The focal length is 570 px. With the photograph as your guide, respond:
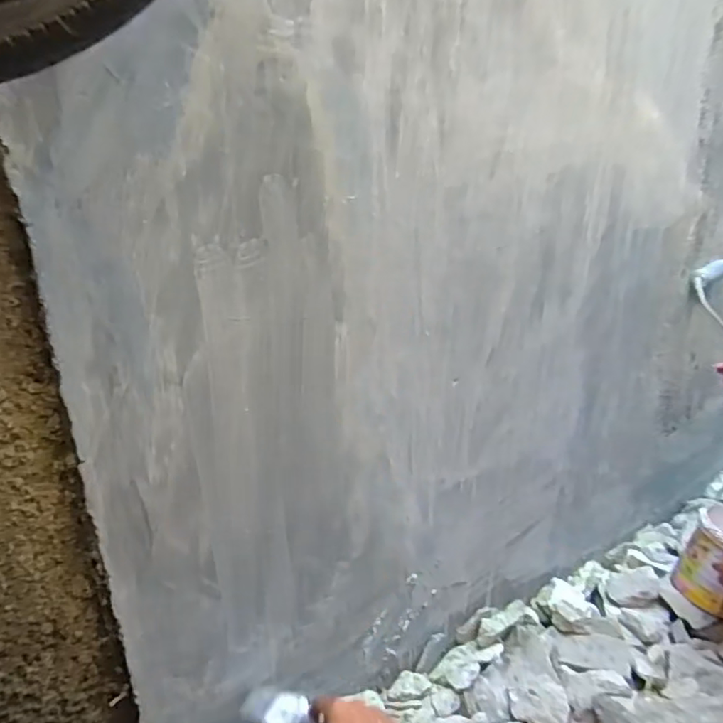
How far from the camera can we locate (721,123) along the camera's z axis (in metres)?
1.147

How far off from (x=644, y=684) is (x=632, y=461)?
18.60 inches

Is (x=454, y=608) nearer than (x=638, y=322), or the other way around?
(x=454, y=608)

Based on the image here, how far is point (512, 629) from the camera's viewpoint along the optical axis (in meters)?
1.088

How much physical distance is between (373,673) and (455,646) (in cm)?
19.9

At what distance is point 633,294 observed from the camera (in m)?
1.120

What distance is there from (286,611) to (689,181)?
1030 mm

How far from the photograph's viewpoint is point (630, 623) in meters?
1.153

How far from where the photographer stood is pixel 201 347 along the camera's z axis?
60.8cm

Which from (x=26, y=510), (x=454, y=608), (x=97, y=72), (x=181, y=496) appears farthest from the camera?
(x=454, y=608)

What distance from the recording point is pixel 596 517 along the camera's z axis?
1.318 metres

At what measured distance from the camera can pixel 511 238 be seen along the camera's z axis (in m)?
0.872

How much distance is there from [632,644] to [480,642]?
293mm

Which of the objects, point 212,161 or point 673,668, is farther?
point 673,668

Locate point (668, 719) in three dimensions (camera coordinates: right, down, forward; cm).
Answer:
(49.2, 58.4, 95.7)

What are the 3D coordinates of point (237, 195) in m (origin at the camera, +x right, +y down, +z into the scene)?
(-0.133, -0.171, 0.594)

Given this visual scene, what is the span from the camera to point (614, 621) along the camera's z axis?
1148 mm

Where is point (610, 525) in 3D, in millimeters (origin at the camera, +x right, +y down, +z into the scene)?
(559, 380, 1365)

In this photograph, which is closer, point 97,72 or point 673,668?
point 97,72

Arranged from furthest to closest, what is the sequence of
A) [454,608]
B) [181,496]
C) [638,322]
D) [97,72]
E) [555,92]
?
[638,322], [454,608], [555,92], [181,496], [97,72]

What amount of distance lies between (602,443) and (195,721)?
0.941 m

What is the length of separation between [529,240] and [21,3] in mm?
724

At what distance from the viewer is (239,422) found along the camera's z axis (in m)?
0.659
